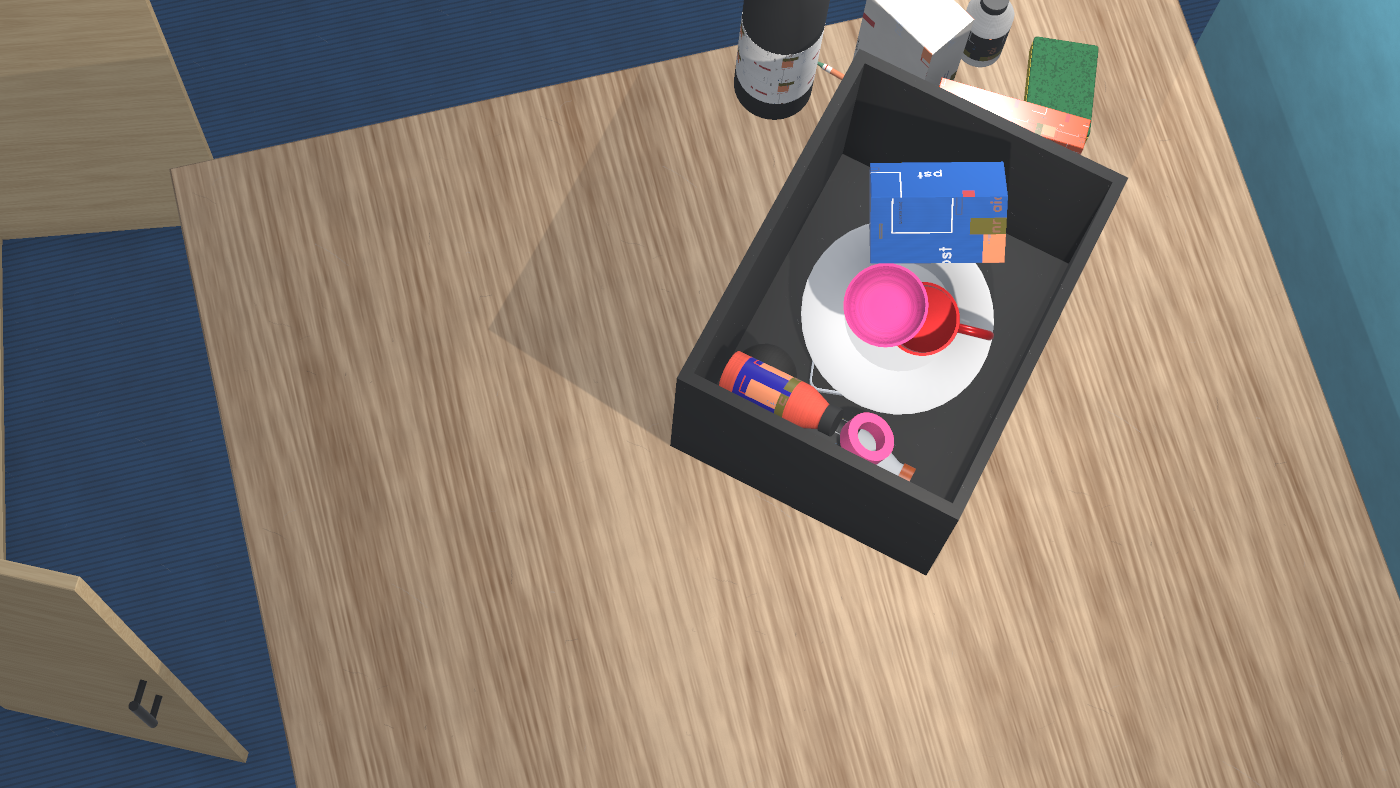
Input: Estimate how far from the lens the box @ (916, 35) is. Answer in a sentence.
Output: The depth is 2.27m.
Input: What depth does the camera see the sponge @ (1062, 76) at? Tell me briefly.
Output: Around 2.42m.
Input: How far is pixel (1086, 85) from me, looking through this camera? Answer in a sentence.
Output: Pixel (1086, 85) sits about 2.42m away.
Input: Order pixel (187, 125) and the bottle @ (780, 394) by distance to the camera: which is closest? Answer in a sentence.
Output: It's the bottle @ (780, 394).
